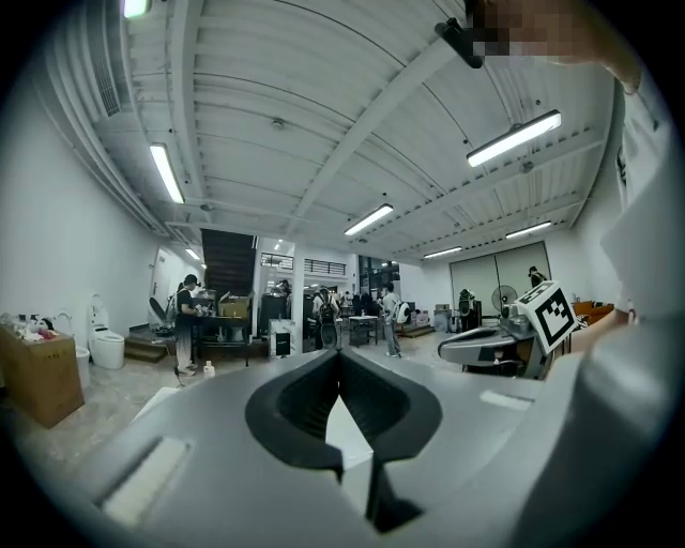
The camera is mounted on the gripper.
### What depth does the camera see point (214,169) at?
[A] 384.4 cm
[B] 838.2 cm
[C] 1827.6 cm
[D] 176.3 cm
[D]

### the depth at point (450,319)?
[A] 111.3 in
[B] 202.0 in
[B]

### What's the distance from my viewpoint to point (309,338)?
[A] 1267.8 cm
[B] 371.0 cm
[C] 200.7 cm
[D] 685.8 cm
[B]

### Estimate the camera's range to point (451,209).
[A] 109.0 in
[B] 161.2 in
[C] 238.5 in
[A]

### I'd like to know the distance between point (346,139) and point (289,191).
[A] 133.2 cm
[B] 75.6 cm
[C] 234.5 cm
[A]

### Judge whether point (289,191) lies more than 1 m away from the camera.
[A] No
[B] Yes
[B]

